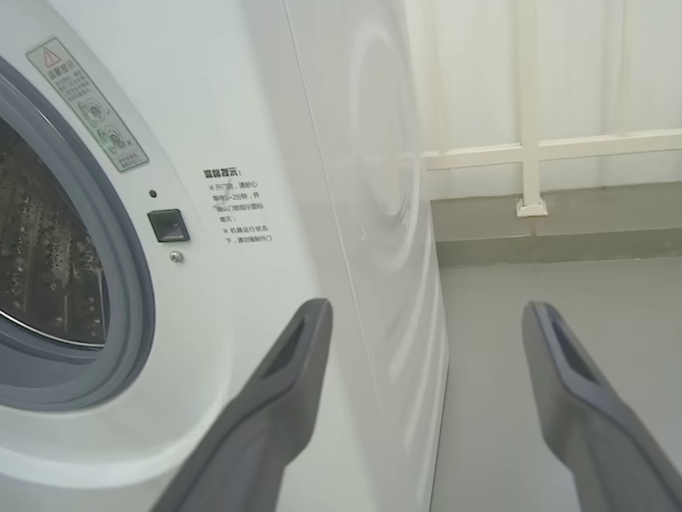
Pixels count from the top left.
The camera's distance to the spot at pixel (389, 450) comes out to 41.9 cm.
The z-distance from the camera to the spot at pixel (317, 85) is 29.0 cm.
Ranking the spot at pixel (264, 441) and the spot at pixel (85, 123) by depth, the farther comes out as the spot at pixel (85, 123).
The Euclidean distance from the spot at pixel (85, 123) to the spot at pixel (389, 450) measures 33.3 cm.
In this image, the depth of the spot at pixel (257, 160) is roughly 25.9 cm.
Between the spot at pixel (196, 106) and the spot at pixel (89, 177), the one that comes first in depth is the spot at pixel (196, 106).
